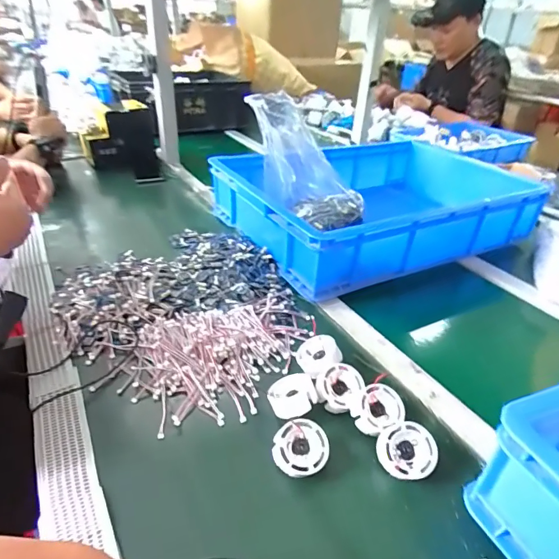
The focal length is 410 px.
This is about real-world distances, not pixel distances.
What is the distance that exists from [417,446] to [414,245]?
38.9cm

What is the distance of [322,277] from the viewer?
64.0 cm

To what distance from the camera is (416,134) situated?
1478mm

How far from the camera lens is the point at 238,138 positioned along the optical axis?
1.664 m

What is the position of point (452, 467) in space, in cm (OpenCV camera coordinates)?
(17.8, 19.4, 40.9)

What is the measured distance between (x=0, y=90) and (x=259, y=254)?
158.3 cm

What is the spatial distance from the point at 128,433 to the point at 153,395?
0.169 feet

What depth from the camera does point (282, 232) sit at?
77.5 centimetres

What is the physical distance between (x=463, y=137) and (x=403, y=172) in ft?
2.021

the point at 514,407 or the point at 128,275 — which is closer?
the point at 514,407

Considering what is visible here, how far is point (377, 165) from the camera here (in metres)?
1.113

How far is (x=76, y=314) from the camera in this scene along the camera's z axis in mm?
598

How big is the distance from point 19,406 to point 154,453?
1.139ft

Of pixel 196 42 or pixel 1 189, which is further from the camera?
pixel 196 42

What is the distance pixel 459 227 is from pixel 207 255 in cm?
45.7

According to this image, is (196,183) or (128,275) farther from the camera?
(196,183)

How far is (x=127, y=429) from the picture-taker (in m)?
0.470

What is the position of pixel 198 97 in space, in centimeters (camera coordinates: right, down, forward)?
(-30.2, -67.4, 156.9)

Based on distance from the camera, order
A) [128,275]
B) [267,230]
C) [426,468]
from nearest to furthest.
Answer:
[426,468] → [128,275] → [267,230]

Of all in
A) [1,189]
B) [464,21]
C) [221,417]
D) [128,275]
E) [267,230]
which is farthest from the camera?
[464,21]

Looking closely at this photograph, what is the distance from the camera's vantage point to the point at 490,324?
0.905 metres

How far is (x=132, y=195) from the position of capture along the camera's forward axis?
1.097m

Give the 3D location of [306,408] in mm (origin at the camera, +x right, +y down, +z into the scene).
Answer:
(31, 146, 453)
